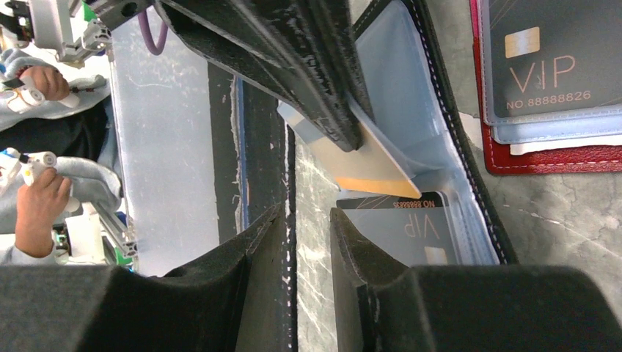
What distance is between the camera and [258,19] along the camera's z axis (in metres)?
0.077

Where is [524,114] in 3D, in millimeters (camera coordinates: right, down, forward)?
(77, -22, 117)

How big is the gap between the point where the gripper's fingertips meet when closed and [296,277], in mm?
123

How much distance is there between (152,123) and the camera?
0.455 metres

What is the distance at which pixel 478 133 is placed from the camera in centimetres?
13.9

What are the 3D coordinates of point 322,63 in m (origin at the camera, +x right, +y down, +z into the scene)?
(0.002, -0.032, 0.092)

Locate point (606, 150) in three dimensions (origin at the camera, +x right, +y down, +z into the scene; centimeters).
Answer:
(9.6, -0.8, 10.4)

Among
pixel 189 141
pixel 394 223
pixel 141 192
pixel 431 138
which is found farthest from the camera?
pixel 141 192

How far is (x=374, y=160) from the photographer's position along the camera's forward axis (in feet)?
0.399

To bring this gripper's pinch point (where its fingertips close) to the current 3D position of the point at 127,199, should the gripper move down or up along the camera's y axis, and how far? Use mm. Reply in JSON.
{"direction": "down", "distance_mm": 33}

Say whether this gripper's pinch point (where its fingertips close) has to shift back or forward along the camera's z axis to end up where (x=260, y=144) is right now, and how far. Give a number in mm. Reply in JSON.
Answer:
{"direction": "forward", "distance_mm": 114}

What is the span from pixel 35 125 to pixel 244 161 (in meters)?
0.867

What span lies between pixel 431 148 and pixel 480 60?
42 mm

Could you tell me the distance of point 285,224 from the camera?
0.831 ft

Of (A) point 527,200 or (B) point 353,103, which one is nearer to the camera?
(B) point 353,103

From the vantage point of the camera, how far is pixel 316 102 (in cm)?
10.4

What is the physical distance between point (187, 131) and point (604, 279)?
0.366 metres

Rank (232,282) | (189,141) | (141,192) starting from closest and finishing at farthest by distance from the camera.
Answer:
(232,282)
(189,141)
(141,192)

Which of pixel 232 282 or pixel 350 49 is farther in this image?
pixel 350 49

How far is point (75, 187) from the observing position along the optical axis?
881 mm

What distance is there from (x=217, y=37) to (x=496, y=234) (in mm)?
126

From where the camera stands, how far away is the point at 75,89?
2.753 feet

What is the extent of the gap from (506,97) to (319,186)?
12.7 cm

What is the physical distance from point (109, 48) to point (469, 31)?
0.657 m

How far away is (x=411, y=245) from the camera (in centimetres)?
13.9

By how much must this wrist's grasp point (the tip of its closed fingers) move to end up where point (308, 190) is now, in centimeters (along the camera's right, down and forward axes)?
(0.0, -0.7, 7.9)

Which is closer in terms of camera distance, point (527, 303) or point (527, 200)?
point (527, 303)
